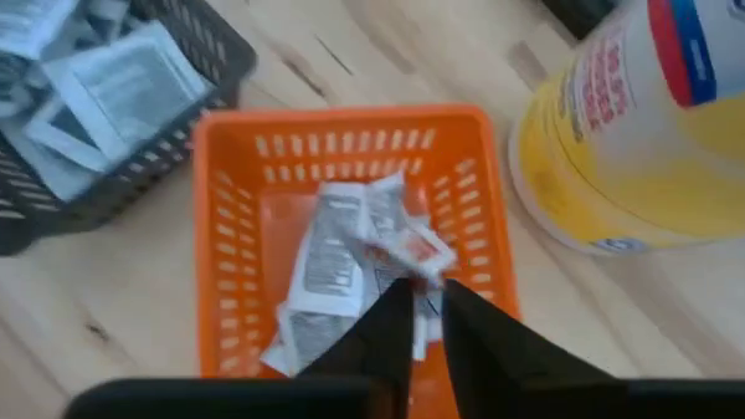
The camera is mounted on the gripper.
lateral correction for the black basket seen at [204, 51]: left
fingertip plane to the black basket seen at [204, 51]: 0.099 m
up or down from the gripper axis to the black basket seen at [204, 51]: up
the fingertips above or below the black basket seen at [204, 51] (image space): below
